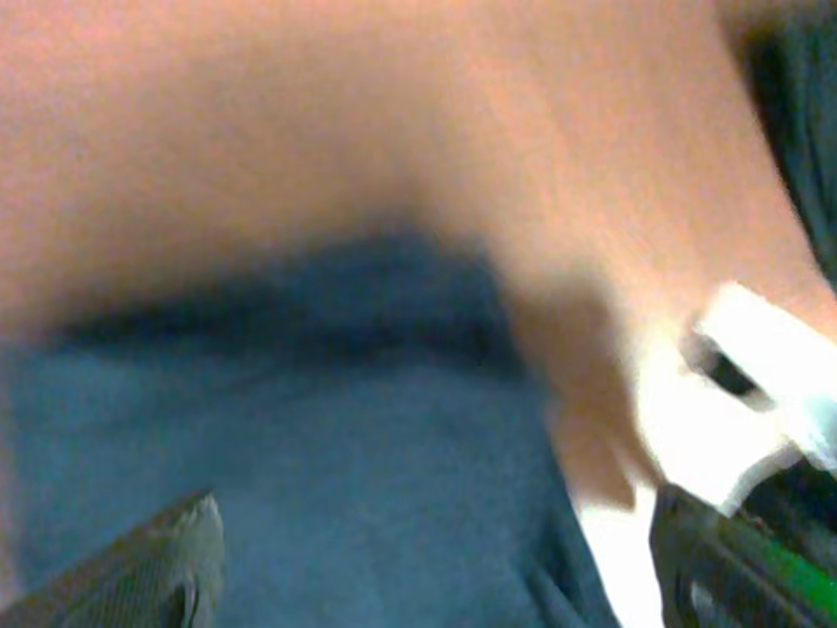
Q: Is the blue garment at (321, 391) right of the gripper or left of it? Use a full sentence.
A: Relative to the end effector, the blue garment at (321, 391) falls on the left.
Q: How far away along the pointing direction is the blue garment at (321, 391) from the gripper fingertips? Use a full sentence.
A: The forward offset of the blue garment at (321, 391) from the gripper's fingertips along the gripper's pointing direction is 168 mm.
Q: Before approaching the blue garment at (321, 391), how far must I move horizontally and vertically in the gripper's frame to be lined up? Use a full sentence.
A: Aligning the claw with the blue garment at (321, 391) in the gripper's frame takes 60 mm to the left and 88 mm down.
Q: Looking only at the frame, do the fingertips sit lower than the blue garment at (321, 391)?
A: Yes.
